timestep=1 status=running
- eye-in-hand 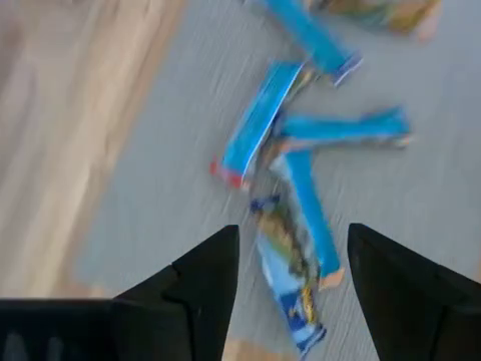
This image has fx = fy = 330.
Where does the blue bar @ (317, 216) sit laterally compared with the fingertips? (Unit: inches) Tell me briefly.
Close to 1.3 inches right.

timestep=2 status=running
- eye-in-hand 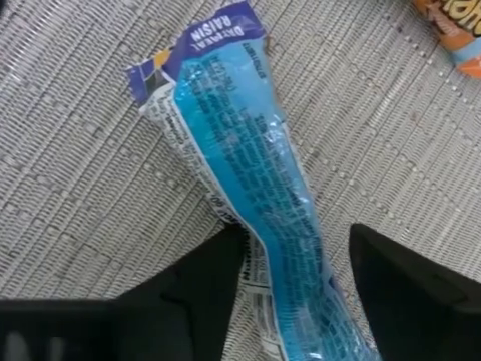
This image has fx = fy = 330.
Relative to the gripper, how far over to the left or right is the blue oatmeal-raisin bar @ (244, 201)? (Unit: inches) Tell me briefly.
Roughly 0.6 inches left.

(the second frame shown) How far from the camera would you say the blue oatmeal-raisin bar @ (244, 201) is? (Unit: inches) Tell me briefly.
Approximately 3.4 inches.

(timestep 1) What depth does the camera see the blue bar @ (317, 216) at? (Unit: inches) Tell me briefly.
Somewhere near 11.5 inches.

